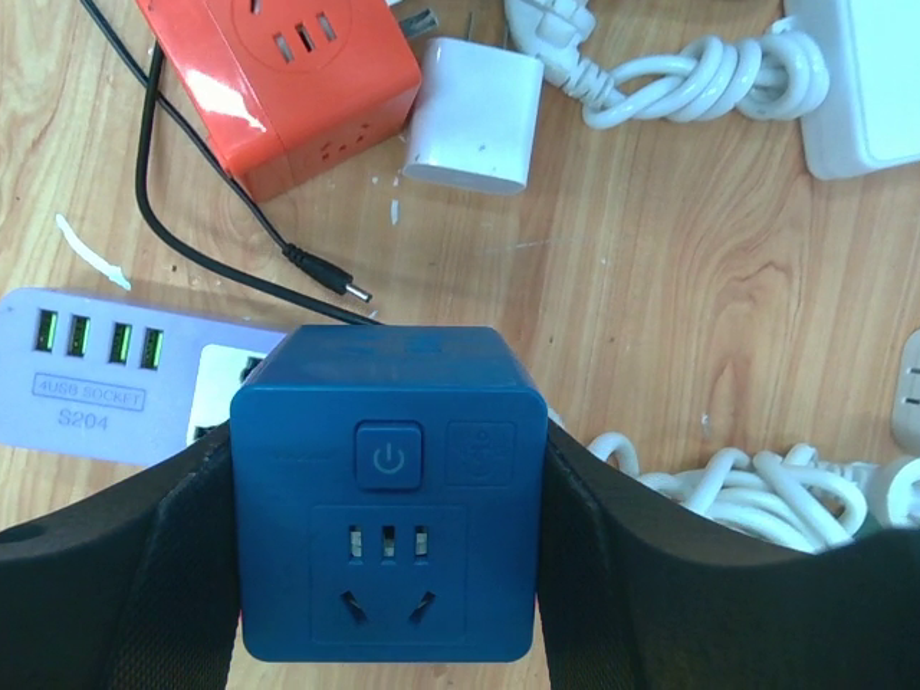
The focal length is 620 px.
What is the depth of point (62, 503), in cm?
21.8
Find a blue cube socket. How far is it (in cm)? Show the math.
Location: (387, 420)
Edge pixels: (236, 494), (539, 494)
Apparent span = 539 − 236 = 303 px
Real span ≈ 5.7 cm
Distance from the camera = focal length × real span ÷ apparent span = 620 × 5.7 ÷ 303 = 11.7 cm
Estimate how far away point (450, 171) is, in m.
0.21
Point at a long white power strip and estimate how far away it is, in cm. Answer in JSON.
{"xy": [900, 75], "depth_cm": 21.9}
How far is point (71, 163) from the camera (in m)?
0.21
